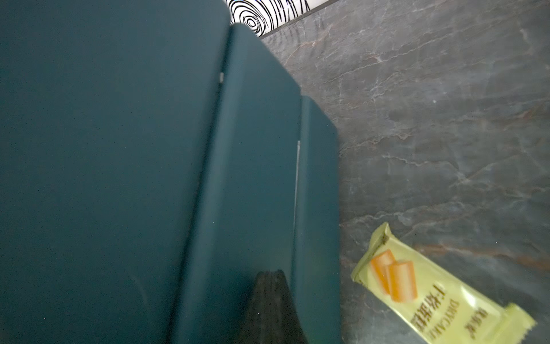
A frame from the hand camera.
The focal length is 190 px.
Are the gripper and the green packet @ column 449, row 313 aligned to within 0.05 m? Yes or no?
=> No
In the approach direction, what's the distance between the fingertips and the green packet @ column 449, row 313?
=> 8 mm
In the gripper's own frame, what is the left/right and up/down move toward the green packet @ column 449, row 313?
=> 112 mm right and 39 mm down
